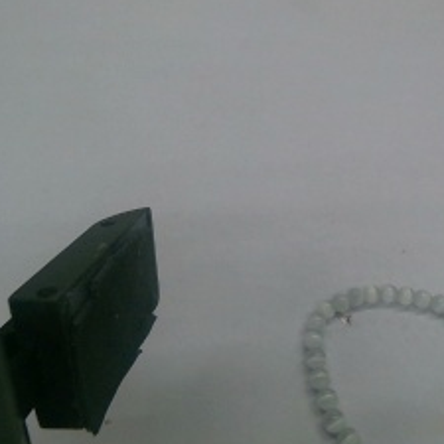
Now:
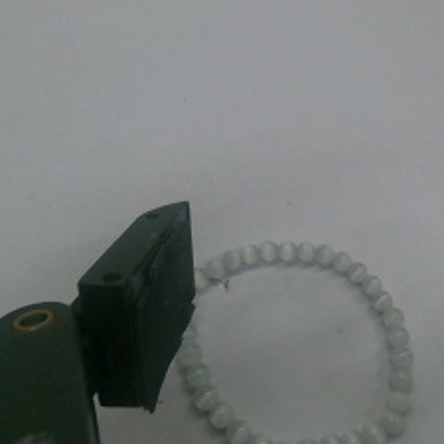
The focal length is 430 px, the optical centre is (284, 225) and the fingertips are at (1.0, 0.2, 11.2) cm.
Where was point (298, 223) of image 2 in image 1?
[415, 272]
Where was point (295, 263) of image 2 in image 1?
[411, 308]
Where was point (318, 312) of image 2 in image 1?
[433, 358]
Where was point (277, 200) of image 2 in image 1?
[393, 247]
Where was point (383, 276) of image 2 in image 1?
out of view
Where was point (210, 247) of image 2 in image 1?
[334, 283]
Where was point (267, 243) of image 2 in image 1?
[388, 286]
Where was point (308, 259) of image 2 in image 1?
[424, 306]
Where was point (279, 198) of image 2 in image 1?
[395, 245]
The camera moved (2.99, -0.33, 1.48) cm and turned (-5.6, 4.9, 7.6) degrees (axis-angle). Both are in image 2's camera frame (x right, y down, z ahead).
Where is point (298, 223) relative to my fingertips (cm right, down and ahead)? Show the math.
In image 1: (415, 272)
Lens distortion: small
Without the rotation = (415, 272) rotated by (5.6, -4.9, -7.6) degrees = (378, 214)
Parallax in x = 378 - 298 = 80 px
Pixels from centre = 378 - 284 = 94 px
Depth = (focal length * move right - pixels from centre * move ahead) / parallax = (430 * 2.99 - 94 * 1.48) / 80 = (1285.7 - 139.12) / 80 = 1146.58 / 80 = 14.3 cm
Right of the camera = (x - centre x) * depth / focal length = (298 - 284) * 14.3 / 430 = 0.5 cm
Down from the camera = (y - centre y) * depth / focal length = (223 - 225) * 14.3 / 430 = -0.1 cm
Offset = (right, down, depth) - fingertips = (0.5, -0.1, 14.3) - (1.0, 0.2, 11.2) = (-0.5, -0.3, 3.1) cm
Between the fingers? no
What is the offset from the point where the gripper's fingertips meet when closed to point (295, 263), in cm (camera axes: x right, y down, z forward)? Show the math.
In image 1: (411, 308)
Lens distortion: small
Without the rotation = (411, 308) rotated by (5.6, -4.9, -7.6) degrees = (377, 249)
Parallax in x = 377 - 295 = 82 px
Pixels from centre = 377 - 284 = 93 px
Depth = (focal length * move right - pixels from centre * move ahead) / parallax = (430 * 2.99 - 93 * 1.48) / 82 = (1285.7 - 137.64) / 82 = 1148.06 / 82 = 14.0 cm
Right of the camera = (x - centre x) * depth / focal length = (295 - 284) * 14.0 / 430 = 0.4 cm
Down from the camera = (y - centre y) * depth / focal length = (263 - 225) * 14.0 / 430 = 1.2 cm
Offset = (right, down, depth) - fingertips = (0.4, 1.2, 14.0) - (1.0, 0.2, 11.2) = (-0.6, 1.0, 2.8) cm
Between the fingers? no
